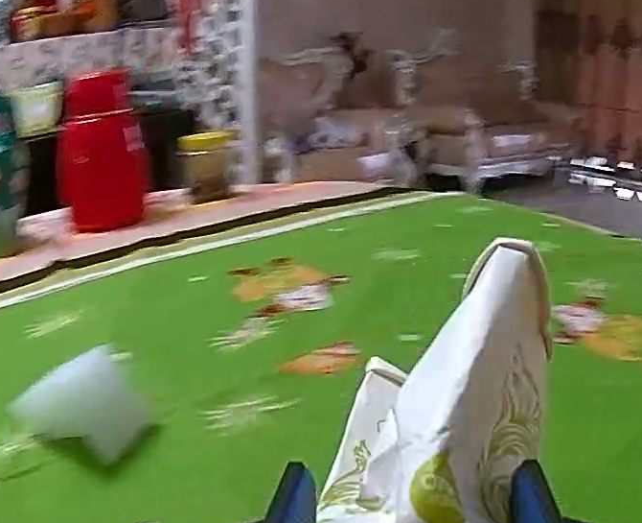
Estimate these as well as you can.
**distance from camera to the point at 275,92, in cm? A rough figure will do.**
341 centimeters

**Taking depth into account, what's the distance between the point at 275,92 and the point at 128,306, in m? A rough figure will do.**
3.02 meters

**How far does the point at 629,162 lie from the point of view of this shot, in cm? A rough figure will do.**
485 centimeters

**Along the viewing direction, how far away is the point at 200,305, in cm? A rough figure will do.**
57 centimeters

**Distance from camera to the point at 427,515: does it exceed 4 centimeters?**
yes

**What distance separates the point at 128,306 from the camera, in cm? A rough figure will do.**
57 centimeters

